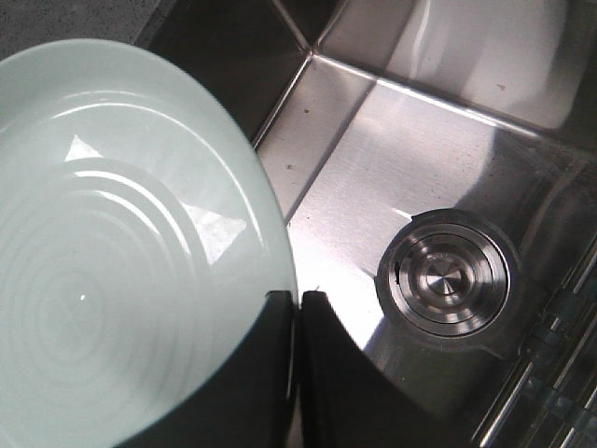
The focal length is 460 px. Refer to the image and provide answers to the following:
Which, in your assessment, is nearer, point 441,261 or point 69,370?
point 69,370

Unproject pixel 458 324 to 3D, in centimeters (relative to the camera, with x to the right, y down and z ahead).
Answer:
(15.4, 11.2, 44.9)

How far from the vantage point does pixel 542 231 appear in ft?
1.453

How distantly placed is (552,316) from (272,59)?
1.257 feet

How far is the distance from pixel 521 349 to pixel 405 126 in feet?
0.841

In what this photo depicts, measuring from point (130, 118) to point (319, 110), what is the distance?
16.40 inches

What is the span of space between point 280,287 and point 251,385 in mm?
63

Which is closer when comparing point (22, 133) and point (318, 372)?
point (318, 372)

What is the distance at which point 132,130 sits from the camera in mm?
162

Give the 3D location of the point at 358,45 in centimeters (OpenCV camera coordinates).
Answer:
(6.4, -17.6, 49.5)

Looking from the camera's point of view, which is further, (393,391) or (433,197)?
(433,197)

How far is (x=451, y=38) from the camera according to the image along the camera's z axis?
0.397 meters

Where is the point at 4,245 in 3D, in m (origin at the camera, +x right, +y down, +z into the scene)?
(-0.109, 0.013, 0.170)

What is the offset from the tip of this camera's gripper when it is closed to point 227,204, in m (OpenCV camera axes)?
(-0.024, -0.031, 0.029)

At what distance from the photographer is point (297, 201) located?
543 mm

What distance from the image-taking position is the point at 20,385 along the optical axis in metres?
0.160

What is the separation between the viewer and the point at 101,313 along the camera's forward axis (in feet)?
0.511

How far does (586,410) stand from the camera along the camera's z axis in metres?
0.366

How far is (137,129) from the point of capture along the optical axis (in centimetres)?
16.1

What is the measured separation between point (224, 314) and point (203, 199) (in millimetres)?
38

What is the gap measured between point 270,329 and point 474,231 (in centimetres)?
41.3

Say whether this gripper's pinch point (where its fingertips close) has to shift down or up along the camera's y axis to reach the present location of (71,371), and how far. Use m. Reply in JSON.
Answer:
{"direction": "down", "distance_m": 0.025}

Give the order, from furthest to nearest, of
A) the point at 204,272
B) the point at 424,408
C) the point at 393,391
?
the point at 424,408, the point at 204,272, the point at 393,391

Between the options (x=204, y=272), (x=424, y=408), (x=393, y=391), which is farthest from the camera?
(x=424, y=408)

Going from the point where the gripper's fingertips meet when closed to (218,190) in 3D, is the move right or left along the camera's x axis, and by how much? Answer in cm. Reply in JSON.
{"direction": "left", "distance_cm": 2.7}

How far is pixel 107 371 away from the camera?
0.152 m

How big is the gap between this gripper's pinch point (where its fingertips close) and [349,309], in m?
0.385
